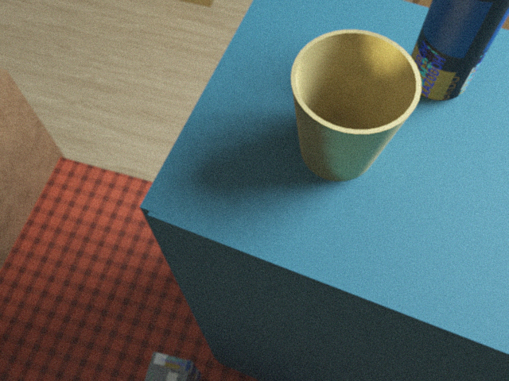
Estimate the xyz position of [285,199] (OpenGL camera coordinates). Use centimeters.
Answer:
(2.4, -0.7, -40.7)

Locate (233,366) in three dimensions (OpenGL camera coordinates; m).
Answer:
(-0.042, -0.353, -1.059)

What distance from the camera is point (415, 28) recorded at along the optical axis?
48.1 cm

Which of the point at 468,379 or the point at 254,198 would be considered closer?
the point at 254,198

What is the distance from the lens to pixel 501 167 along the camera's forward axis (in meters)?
0.42

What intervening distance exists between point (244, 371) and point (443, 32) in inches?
33.59

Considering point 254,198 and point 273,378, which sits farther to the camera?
point 273,378

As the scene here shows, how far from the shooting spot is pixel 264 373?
3.161 ft

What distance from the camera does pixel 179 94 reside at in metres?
2.53

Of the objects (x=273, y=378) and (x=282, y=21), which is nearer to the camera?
(x=282, y=21)

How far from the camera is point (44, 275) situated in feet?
3.94

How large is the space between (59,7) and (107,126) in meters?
0.82

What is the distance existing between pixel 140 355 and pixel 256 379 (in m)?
0.25

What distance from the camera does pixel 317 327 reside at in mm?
501

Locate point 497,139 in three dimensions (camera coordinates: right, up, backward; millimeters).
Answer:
(197, 42, -430)

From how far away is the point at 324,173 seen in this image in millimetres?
405

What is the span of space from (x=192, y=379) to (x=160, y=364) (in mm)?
82

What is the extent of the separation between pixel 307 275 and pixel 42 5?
2.86 meters

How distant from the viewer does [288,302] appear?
46.3cm

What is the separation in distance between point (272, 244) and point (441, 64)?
7.43 inches

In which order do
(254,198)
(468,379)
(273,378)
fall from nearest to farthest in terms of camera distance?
(254,198) < (468,379) < (273,378)

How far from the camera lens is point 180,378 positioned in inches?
36.28

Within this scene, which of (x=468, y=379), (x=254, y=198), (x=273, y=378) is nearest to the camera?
(x=254, y=198)
